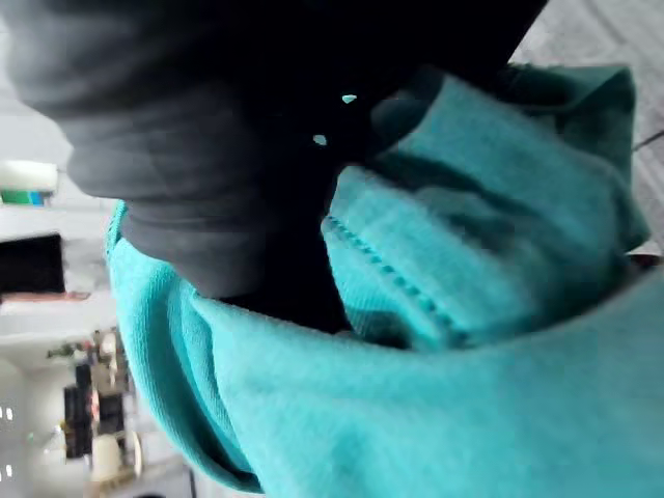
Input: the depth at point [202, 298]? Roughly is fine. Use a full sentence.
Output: The range from the camera to point [202, 298] is 75 millimetres.
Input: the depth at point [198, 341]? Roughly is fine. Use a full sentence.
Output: The range from the camera to point [198, 341] is 85 millimetres.
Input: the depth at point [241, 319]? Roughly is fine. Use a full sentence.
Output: The range from the camera to point [241, 319] is 70 millimetres.
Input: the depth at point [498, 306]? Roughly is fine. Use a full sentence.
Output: The range from the camera to point [498, 306] is 57 millimetres.
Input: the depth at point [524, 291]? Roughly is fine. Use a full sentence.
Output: The range from the camera to point [524, 291] is 56 millimetres.
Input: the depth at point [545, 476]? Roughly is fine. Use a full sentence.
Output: The range from the camera to point [545, 476] is 51 millimetres.
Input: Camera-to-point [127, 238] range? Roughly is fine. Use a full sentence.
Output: The distance between the lens and point [127, 238] is 66 millimetres.
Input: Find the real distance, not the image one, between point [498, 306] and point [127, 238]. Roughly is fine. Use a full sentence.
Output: Point [498, 306] and point [127, 238] are 75 millimetres apart.
